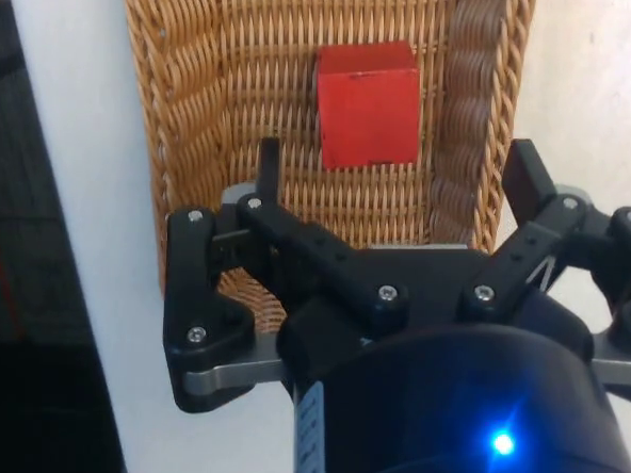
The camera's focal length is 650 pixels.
Which of these two is further from the camera: the spot at (61, 243), the spot at (274, 321)?
the spot at (61, 243)
Not the pixel distance, the real one: how far is the spot at (52, 216) from the spot at (439, 81)? [centimetres]
113.7 cm
Range to the spot at (298, 21)? [centimetres]
35.5 cm
What's the z-distance of the spot at (439, 81) from the camera? [centimetres]
36.5 cm
Taking depth into account, what's the distance between the spot at (470, 395) and the spot at (298, 21)? [centimetres]
28.8 cm
Say the depth of the spot at (52, 216). [centimetres]
132.8 cm
